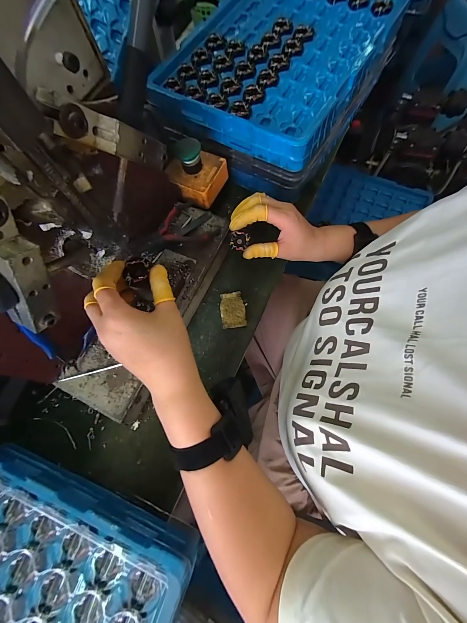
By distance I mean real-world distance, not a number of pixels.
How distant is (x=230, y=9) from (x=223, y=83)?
18.0cm

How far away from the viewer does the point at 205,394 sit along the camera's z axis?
0.809 ft

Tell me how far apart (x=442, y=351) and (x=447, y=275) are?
0.212 ft

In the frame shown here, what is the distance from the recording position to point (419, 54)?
3.776 ft

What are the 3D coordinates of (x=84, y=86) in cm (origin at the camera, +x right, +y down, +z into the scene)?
(-9.6, -14.5, 17.3)

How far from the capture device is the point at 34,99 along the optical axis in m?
0.15

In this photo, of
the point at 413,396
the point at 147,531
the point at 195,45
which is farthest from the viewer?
the point at 195,45

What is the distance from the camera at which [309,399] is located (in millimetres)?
259

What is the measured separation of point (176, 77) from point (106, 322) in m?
0.41

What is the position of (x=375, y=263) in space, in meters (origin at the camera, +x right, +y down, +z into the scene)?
(0.146, -0.049, 0.275)

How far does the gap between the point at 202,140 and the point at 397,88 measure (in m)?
1.38

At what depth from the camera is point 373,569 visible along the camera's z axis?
17.8 cm

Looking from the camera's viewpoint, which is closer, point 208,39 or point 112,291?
point 112,291

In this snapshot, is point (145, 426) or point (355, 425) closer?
point (355, 425)

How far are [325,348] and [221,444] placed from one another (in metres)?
0.14

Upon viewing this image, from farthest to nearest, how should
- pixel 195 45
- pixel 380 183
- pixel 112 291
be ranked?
pixel 380 183 → pixel 195 45 → pixel 112 291

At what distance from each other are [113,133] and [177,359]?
17.4cm

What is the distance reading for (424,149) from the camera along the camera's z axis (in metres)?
0.72

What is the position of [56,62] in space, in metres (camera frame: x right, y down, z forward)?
(-0.102, -0.143, 0.154)

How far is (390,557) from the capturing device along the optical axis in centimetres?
17.1

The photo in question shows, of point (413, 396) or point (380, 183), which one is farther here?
point (380, 183)

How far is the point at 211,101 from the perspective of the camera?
0.39 metres

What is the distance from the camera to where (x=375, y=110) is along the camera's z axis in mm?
1292
